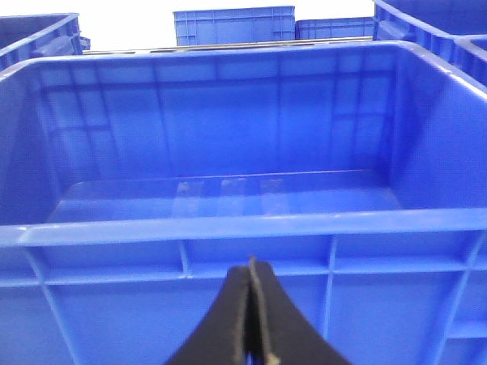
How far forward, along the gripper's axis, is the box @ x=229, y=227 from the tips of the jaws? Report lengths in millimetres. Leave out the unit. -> 51
